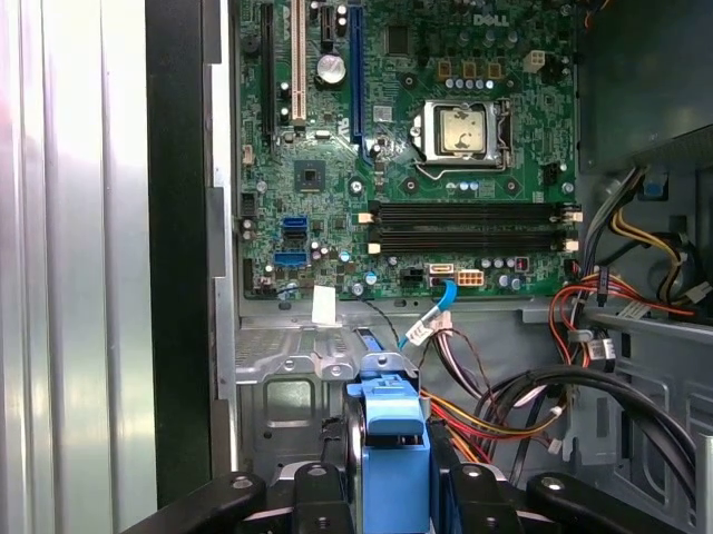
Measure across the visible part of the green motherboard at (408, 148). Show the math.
Actual span ≈ 24.4 cm
Endpoints: (241, 150), (575, 147)
Span in pixels = √((575 - 241)² + (150 - 147)²) = 334 px
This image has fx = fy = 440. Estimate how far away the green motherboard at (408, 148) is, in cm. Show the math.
Distance from the camera = focal length × actual span / span in pixels = 440 × 24.4 / 334 = 32.1 cm
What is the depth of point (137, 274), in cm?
31.7
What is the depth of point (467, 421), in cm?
27.6
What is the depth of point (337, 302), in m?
0.319
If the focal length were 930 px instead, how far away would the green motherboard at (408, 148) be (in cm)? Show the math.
Distance from the camera = focal length × actual span / span in pixels = 930 × 24.4 / 334 = 67.9 cm
